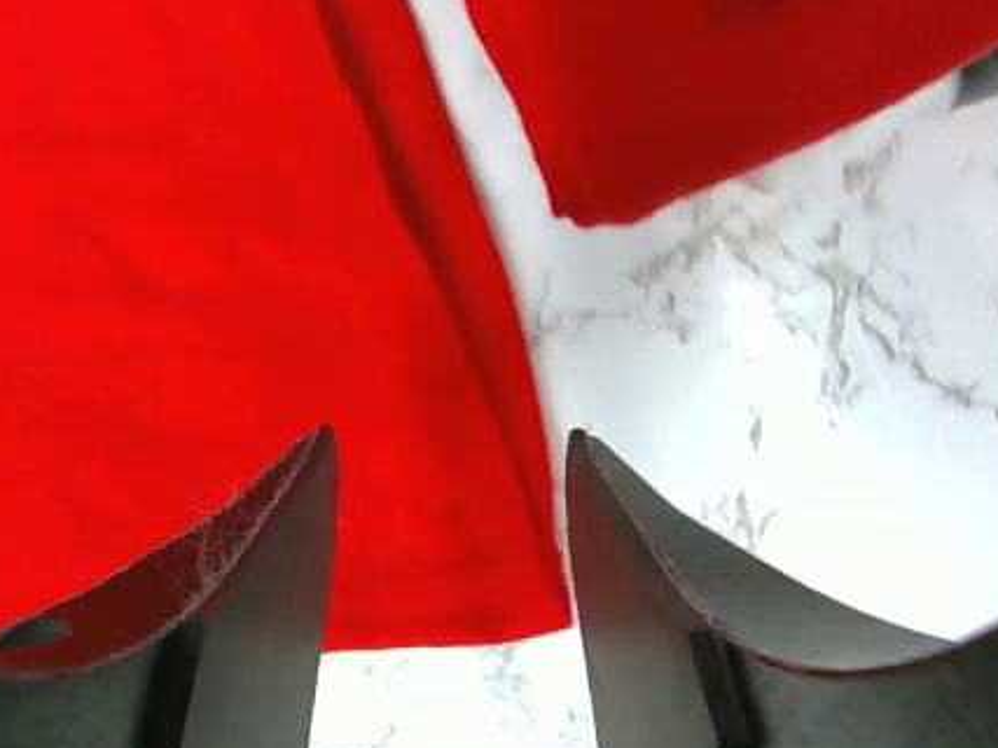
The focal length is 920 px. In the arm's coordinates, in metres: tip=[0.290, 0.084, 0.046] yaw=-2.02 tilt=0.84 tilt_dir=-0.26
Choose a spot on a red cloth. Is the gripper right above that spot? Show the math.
Red cloth: at (99, 211)
Where the gripper would land: (486, 427)
Gap right in the image ≈ -0.083 m
Gap up in the image ≈ 0.045 m
Image right, in the arm's axes = (cos(yaw), sin(yaw)) = (cos(-2.02), sin(-2.02)) = (-0.434, -0.901)
Image up, in the arm's axes = (-sin(yaw), cos(yaw)) = (0.901, -0.434)
Move = gap right × image right + gap up × image up = -0.083 × (-0.434, -0.901) + 0.045 × (0.901, -0.434) = (0.077, 0.055) m
Target = tip + move = (0.290, 0.084) + (0.077, 0.055) = (0.367, 0.139) m
Distance to move = √(0.077² + 0.055²) = 0.095 m
Lined up (within 0.02 m)? 0.095 ≥ 0.02, so no
